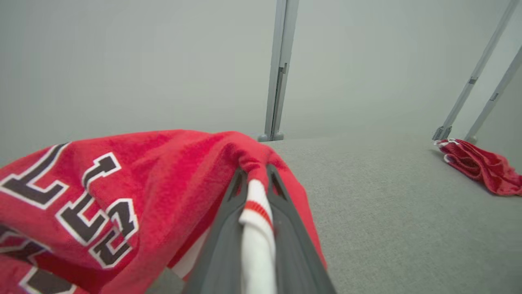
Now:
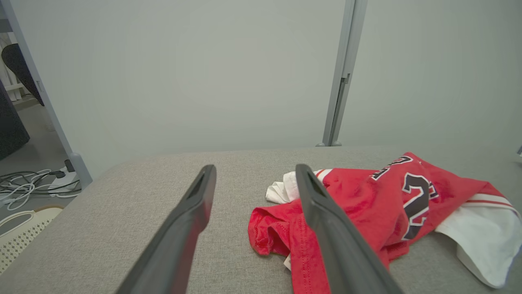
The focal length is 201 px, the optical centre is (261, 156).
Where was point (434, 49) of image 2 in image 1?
[365, 39]
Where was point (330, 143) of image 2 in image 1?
[272, 134]
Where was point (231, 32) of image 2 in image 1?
[148, 9]
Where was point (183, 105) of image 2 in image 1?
[96, 97]
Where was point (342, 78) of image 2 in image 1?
[280, 67]
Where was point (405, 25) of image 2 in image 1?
[339, 14]
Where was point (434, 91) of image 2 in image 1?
[366, 80]
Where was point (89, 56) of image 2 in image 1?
out of view
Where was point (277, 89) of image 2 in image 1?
[211, 78]
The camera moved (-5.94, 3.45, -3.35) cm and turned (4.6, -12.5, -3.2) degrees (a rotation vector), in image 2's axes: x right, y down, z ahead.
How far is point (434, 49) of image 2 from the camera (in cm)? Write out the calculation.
Match in image 1: (365, 39)
Lens distortion: too large to triangulate
Depth ≈ 67.2 cm
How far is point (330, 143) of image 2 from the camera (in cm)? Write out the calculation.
Match in image 1: (272, 134)
Lens distortion: small
Without the rotation = (272, 134) rotated by (-4.6, 12.5, 3.2) degrees = (318, 152)
Shift in x = 318 − 330 = -12 px
Pixels from centre = 318 − 261 = 57 px
Depth = (focal length × move right − pixels from centre × move ahead) ÷ shift = (201 × (-5.94) − 57 × (-3.35)) ÷ (-12) = (-1193.94 − (-190.95)) ÷ (-12) = -1002.99 ÷ (-12) = 83.6 cm
